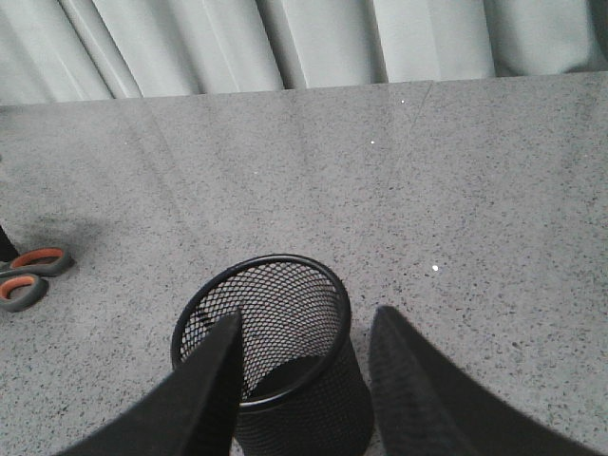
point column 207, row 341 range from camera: 0.10 m
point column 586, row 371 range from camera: 0.26 m
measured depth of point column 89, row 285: 0.43 m
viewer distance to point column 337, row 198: 0.44 m
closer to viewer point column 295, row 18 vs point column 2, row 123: Point column 295, row 18
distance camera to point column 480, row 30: 0.52 m
